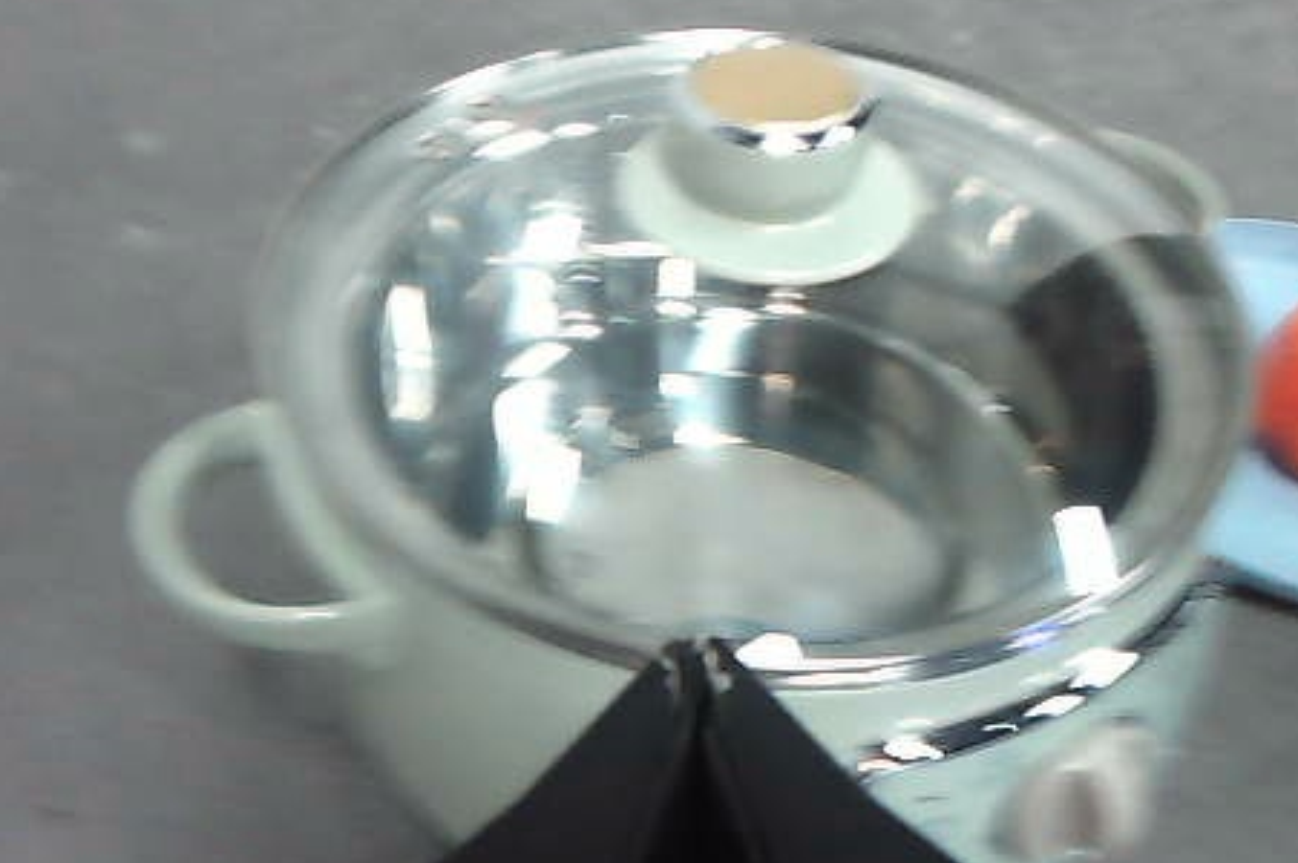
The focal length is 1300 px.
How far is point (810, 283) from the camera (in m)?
0.28
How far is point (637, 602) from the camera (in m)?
0.35
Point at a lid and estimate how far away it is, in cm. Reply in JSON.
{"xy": [804, 458], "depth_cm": 37.7}
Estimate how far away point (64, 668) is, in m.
0.41
